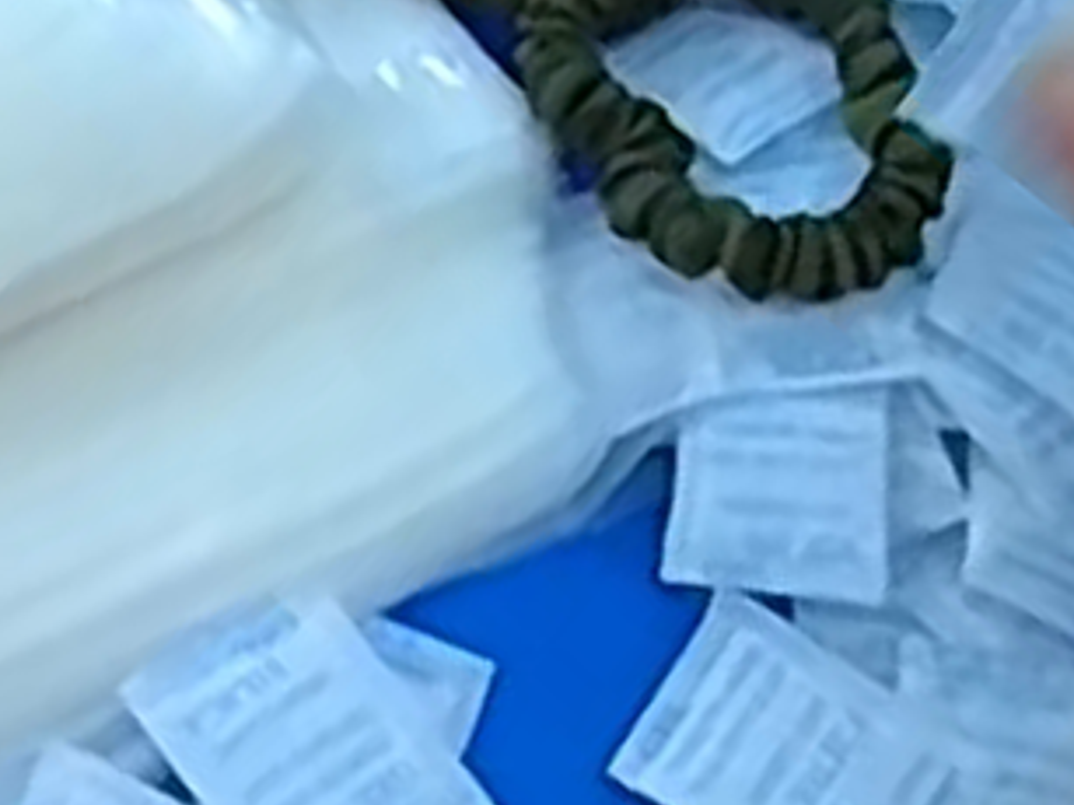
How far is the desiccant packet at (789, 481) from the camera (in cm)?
36.6
